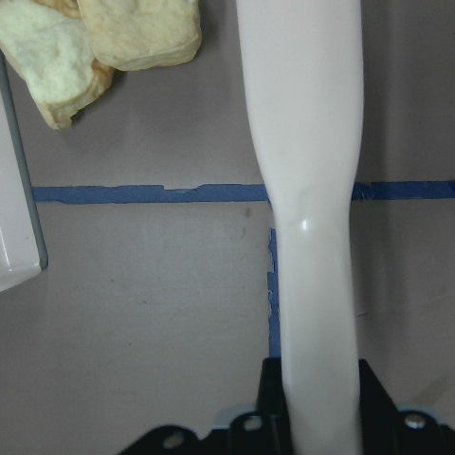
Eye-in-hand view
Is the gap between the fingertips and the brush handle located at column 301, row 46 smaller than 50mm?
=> No
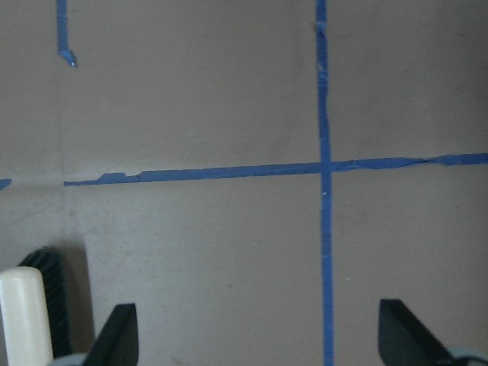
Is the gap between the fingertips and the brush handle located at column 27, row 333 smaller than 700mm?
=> Yes
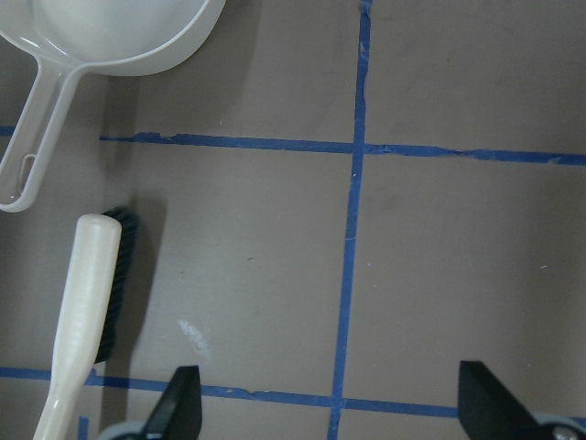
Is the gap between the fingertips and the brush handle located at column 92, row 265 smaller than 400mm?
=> Yes
